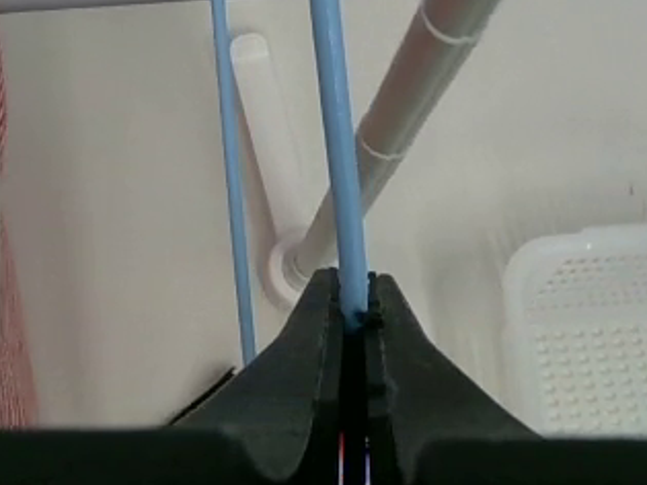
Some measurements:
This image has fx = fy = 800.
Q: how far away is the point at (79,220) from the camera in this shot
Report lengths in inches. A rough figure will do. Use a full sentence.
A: The camera is separated from the point at (79,220) by 22 in.
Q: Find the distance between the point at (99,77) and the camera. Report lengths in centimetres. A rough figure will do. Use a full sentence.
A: Seen from the camera, the point at (99,77) lies at a depth of 58 cm.
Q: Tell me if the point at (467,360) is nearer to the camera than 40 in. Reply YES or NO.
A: YES
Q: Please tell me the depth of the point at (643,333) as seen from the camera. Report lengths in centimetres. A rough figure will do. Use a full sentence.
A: In this image, the depth of the point at (643,333) is roughly 60 cm.
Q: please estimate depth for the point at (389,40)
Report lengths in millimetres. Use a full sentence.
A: Along the camera's viewing axis, the point at (389,40) is 640 mm out.
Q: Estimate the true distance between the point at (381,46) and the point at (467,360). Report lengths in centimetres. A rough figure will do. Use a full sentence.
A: The segment joining the point at (381,46) and the point at (467,360) has a length of 26 cm.
